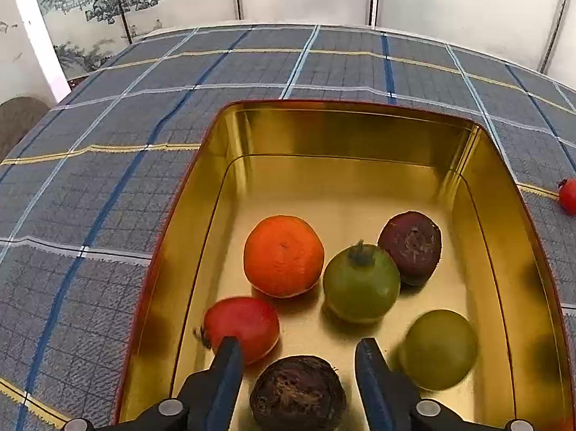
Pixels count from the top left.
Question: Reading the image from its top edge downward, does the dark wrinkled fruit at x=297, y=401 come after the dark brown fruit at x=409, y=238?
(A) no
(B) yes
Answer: B

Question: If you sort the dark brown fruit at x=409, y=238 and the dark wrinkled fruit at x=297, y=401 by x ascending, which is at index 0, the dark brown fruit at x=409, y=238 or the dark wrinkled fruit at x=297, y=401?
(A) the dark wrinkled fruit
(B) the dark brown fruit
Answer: A

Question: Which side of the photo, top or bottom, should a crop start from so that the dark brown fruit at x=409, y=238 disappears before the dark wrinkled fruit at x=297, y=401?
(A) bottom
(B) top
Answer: B

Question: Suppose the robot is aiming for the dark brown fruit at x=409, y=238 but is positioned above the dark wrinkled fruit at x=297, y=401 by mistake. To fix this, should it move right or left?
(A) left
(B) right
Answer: B

